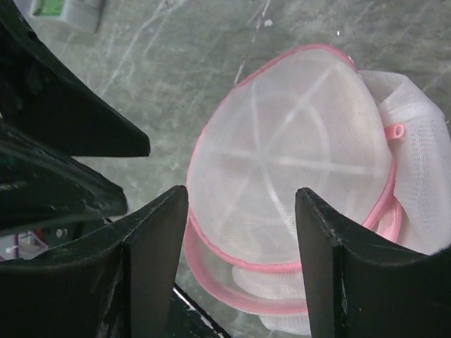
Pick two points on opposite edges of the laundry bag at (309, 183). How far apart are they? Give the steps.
True size ≈ 18.5 cm
Edge pixels: (188, 262), (434, 104)
Size in pixels = sqrt((434 - 188)^2 + (262 - 104)^2) = 292 px
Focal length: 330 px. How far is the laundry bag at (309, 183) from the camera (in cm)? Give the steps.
Distance from the camera = focal length * true size / size in pixels = 330 * 18.5 / 292 = 20.9 cm
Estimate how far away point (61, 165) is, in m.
0.139
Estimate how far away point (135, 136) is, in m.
0.188
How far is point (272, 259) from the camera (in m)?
0.222
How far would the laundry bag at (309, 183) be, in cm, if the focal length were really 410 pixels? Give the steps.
Distance from the camera = focal length * true size / size in pixels = 410 * 18.5 / 292 = 26.0 cm
